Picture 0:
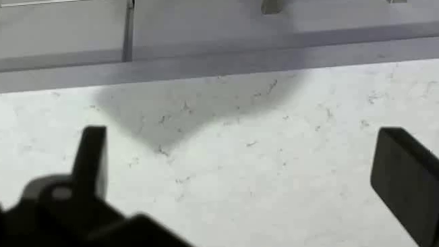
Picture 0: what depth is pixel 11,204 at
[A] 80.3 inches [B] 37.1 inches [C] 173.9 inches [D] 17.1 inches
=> D
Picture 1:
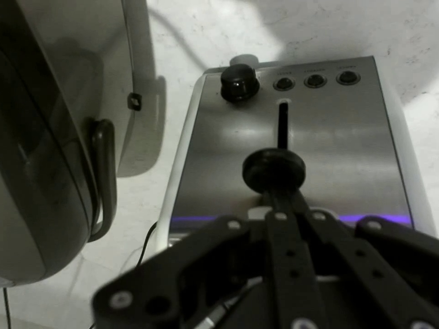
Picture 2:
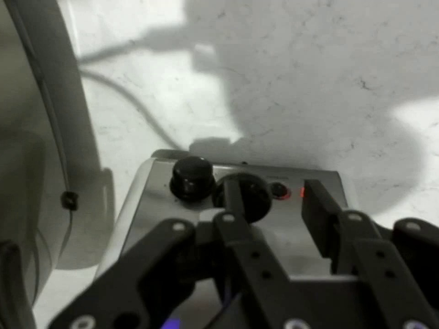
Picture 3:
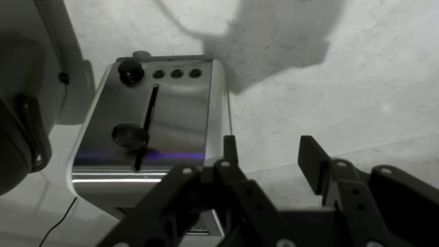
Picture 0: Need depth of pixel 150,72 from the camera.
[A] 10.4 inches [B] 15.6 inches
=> B
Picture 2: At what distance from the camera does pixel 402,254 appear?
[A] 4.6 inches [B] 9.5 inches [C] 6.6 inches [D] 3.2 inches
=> A
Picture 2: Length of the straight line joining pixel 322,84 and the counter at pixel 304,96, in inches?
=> 0.5 inches
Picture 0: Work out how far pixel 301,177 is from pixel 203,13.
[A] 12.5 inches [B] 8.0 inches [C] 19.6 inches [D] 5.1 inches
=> B
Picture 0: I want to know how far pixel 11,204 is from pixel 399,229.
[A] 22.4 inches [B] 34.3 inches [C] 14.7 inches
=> C
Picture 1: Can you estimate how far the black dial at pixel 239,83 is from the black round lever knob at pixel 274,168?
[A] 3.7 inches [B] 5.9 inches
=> A
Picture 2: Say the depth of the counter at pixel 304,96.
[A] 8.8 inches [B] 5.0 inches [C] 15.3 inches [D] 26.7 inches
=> A
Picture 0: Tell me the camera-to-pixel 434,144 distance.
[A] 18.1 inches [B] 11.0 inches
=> A
